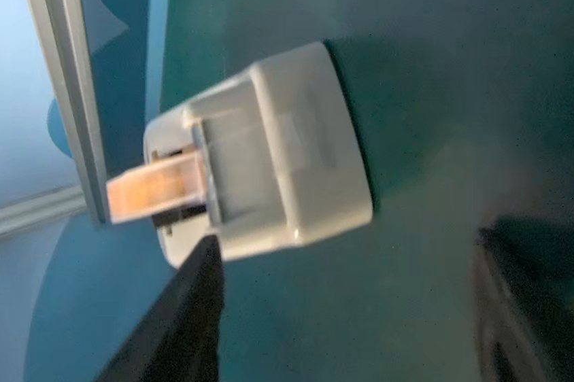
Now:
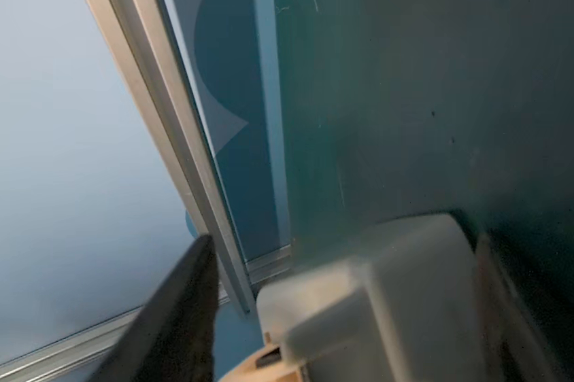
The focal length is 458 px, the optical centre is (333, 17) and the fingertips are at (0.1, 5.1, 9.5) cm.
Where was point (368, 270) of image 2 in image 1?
[255, 66]
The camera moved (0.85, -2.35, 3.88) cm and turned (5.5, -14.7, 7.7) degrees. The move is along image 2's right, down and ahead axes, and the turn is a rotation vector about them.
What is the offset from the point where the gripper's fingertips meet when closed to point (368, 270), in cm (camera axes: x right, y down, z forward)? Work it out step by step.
In image 1: (255, 66)
Lens distortion: small
Without the rotation = (255, 66) rotated by (-5.5, 14.7, -7.7) degrees = (383, 113)
Parallax in y = 113 - 270 = -157 px
Pixels from centre = 113 - 17 = 96 px
Depth = (focal length * move down - pixels from centre * move ahead) / parallax = (458 * (-2.35) - 96 * 3.88) / (-157) = (-1076.3 - 372.48) / (-157) = -1448.78 / (-157) = 9.2 cm
Right of the camera ≈ 0.7 cm
Down from the camera ≈ 4.8 cm
Offset = (right, down, depth) - fingertips = (0.7, 4.8, 9.2) - (0.1, 5.1, 9.5) = (0.6, -0.3, -0.3) cm
If I closed now, would that point be between the fingertips? yes
